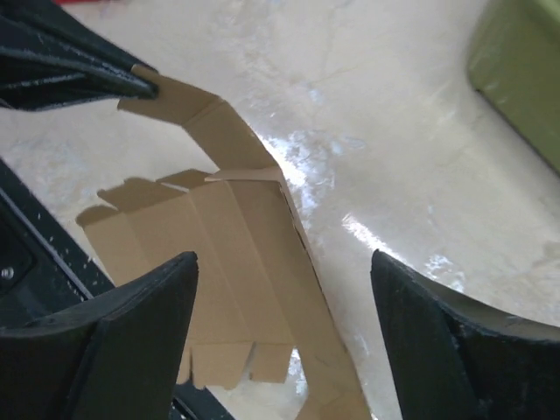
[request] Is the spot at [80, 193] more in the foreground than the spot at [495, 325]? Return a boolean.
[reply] false
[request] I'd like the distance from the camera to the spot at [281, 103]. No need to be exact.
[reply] 43cm
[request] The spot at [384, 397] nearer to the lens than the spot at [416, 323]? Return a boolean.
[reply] false
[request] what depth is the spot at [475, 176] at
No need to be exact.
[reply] 38cm
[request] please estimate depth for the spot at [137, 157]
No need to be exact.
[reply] 45cm
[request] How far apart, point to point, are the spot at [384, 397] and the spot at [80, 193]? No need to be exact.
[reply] 45cm
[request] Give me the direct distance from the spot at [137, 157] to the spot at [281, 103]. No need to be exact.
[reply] 20cm
